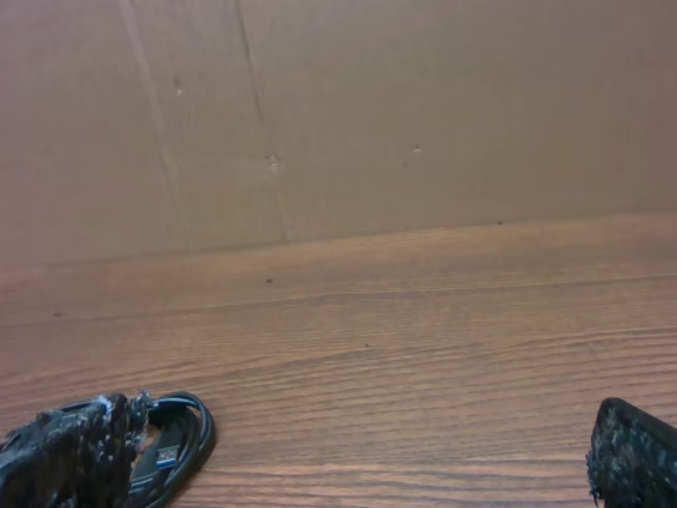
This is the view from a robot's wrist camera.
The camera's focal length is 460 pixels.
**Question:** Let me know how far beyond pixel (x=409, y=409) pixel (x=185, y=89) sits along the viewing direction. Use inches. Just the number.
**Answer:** 10.0

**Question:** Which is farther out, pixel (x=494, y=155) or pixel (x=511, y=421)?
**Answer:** pixel (x=494, y=155)

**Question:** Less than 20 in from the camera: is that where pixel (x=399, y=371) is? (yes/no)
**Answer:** Yes

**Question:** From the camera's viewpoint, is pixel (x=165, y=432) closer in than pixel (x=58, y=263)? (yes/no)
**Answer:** Yes

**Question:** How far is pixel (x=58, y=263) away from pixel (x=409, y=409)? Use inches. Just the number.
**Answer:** 24.6

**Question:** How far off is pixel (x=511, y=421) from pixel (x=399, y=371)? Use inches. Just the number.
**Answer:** 3.8

